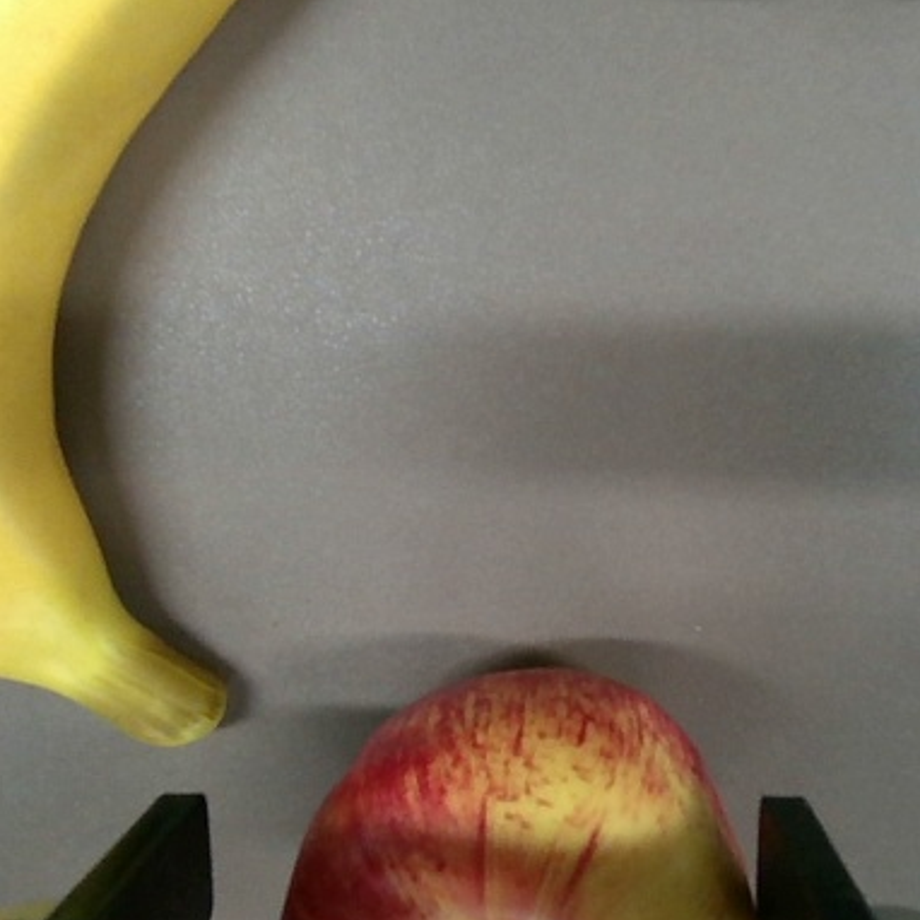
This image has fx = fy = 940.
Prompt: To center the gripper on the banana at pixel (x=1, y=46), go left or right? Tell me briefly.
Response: To bring the tool in line with the banana at pixel (x=1, y=46), nudge it left.

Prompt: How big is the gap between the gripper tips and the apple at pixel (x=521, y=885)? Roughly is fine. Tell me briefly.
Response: The Euclidean distance from the gripper fingertips to the apple at pixel (x=521, y=885) is 4 centimetres.

